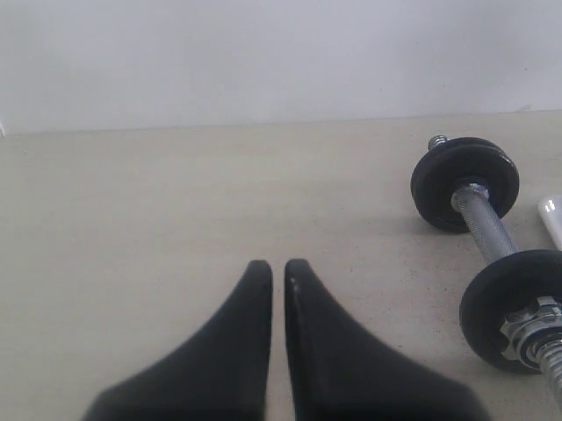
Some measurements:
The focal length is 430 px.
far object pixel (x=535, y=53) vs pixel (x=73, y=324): Pixel (x=535, y=53).
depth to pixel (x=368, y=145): 55.7 cm.
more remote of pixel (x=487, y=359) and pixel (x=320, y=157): Pixel (x=320, y=157).
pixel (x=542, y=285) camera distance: 24.2 cm.
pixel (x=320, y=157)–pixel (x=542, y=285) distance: 32.3 cm.
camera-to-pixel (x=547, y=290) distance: 24.2 cm.
